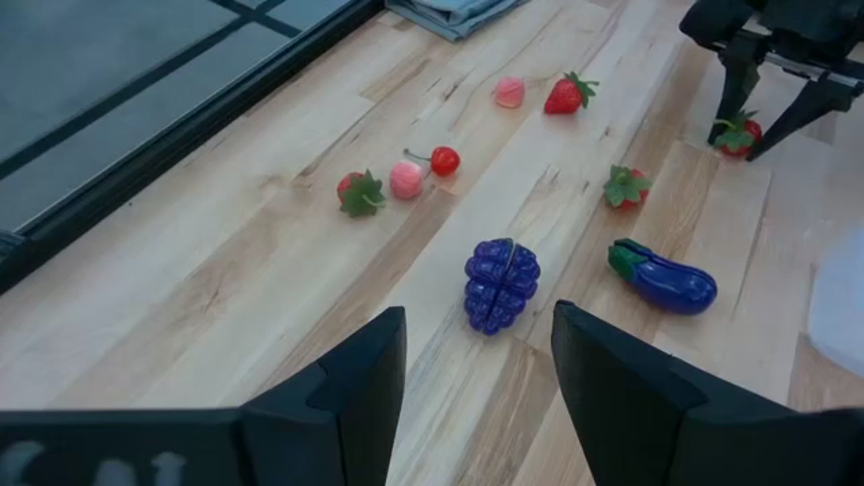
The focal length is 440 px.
The eggplant located at (670, 284) width?
Somewhere near 3.2 centimetres.

How wide is the roundish purple fruit located at (502, 269) from the gripper's point of view?
I'd say 4.6 centimetres.

Tell me how far into the scene the roundish purple fruit located at (502, 269) sits, measured from the camera.
The depth is 28.0 centimetres.

Distance of the eggplant located at (670, 284) relative to the roundish purple fruit located at (502, 269)?
My estimate is 11.9 centimetres.

